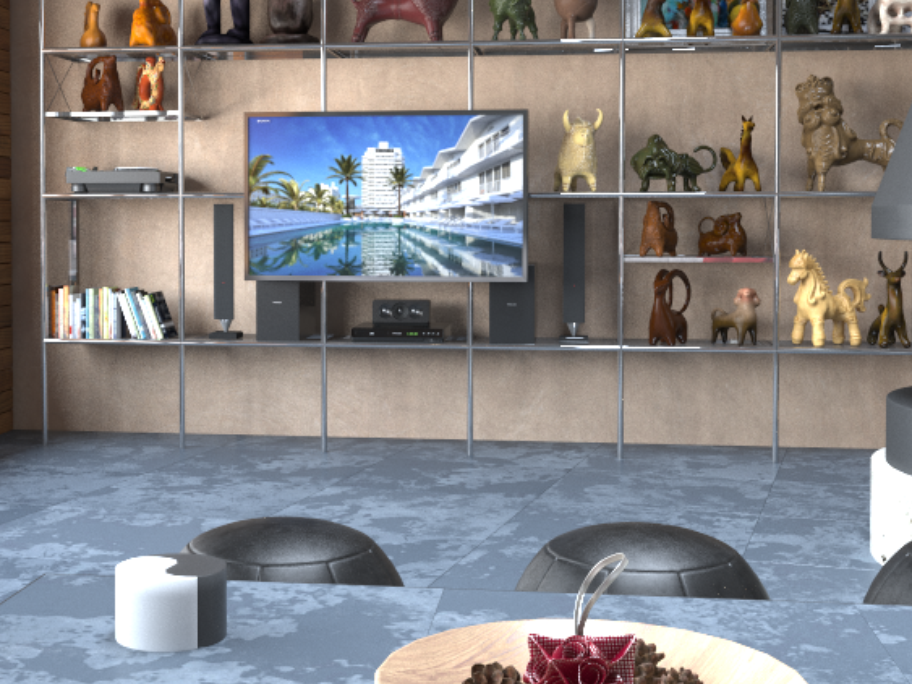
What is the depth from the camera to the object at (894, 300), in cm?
534.4
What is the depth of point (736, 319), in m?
5.361
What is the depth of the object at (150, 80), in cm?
576.1
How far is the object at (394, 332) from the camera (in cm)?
564.6
